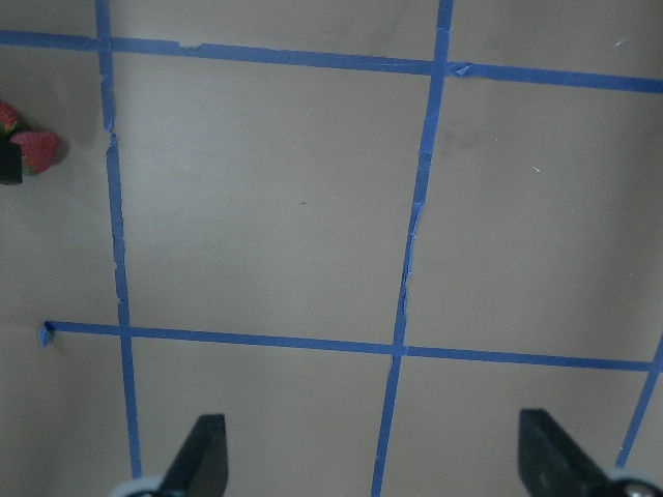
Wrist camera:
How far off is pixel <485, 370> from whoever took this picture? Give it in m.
That's 0.44 m.
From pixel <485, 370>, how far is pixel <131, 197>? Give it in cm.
34 cm or so.
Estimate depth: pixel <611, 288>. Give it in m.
About 0.41 m from the camera.
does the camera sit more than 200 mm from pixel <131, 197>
Yes.
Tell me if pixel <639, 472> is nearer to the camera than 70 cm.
Yes.
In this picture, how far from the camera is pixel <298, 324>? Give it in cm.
Close to 43 cm.
